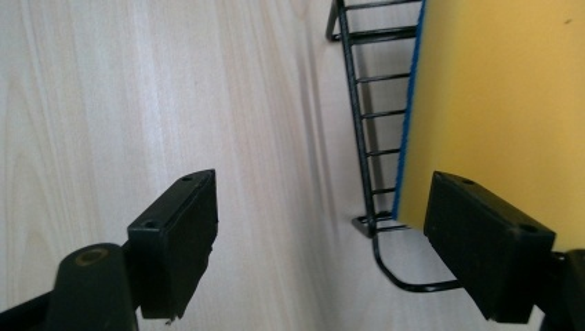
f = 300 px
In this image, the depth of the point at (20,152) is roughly 17 centimetres.
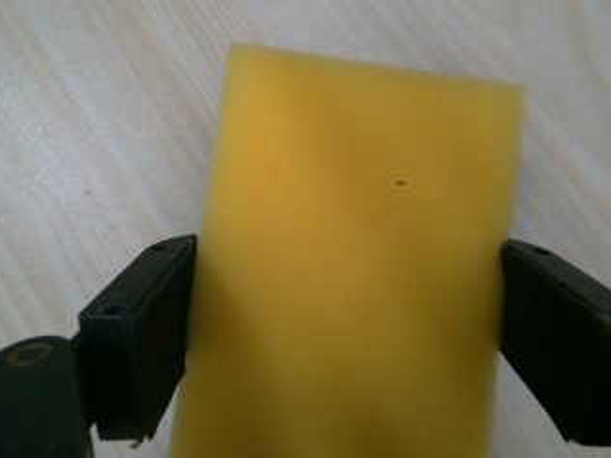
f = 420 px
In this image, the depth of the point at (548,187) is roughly 13 centimetres.
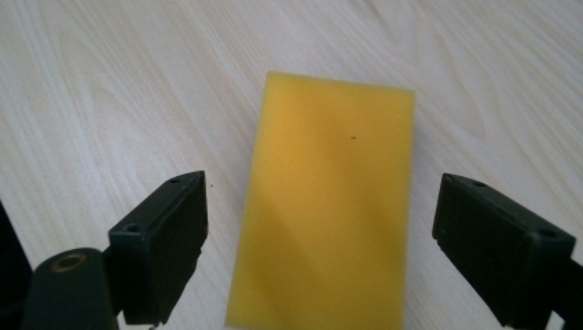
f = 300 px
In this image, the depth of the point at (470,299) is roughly 15 centimetres.
